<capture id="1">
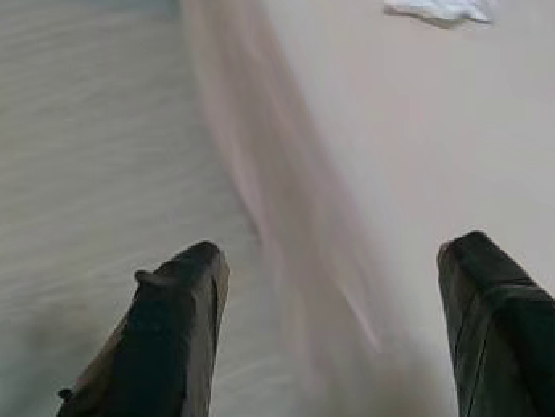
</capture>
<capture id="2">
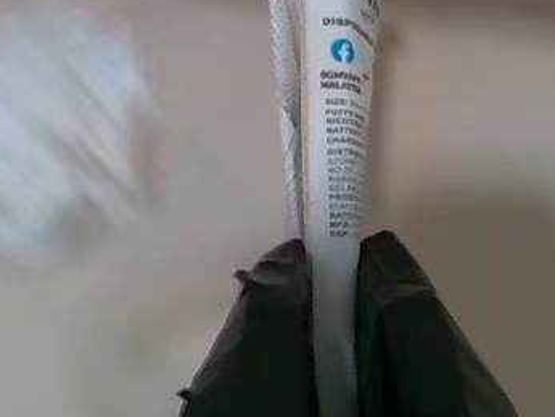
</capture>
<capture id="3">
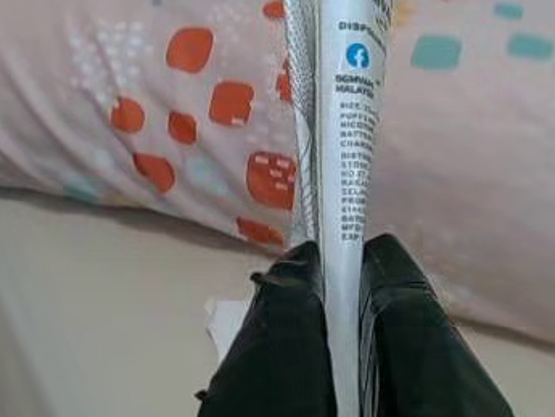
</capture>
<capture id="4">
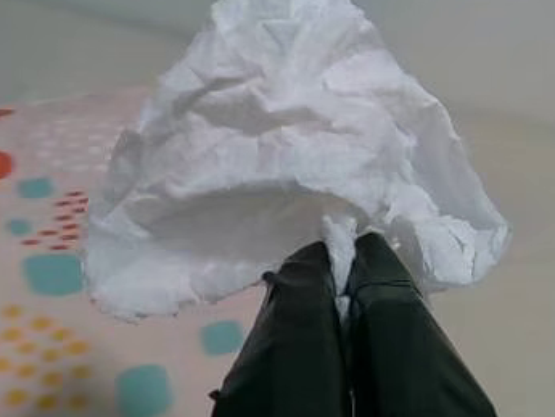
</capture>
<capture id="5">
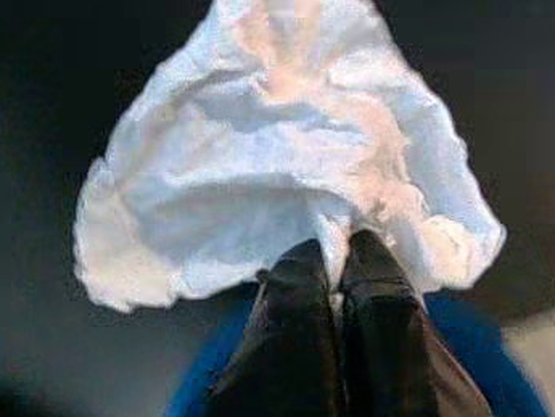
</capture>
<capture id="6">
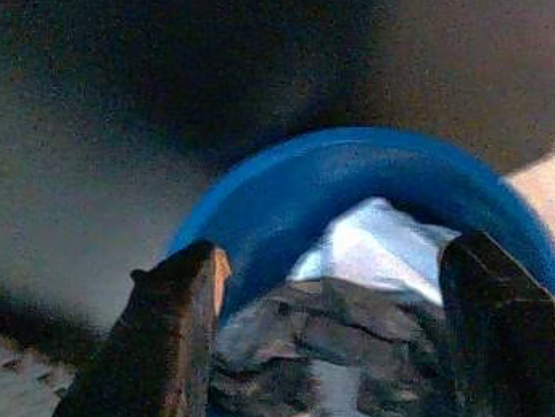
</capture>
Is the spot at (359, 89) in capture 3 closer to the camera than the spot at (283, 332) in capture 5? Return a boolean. False
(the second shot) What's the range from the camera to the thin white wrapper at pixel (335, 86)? Approx. 4in
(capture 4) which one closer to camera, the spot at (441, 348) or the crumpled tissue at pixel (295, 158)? The spot at (441, 348)
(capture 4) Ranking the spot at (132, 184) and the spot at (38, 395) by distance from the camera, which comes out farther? The spot at (38, 395)
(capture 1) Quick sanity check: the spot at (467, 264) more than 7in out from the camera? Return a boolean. False
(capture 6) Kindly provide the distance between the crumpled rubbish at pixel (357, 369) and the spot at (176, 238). Approx. 6in
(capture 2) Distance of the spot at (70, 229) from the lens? Approx. 5in
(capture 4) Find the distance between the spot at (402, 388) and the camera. Approx. 3in
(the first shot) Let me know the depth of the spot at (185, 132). Approx. 36in
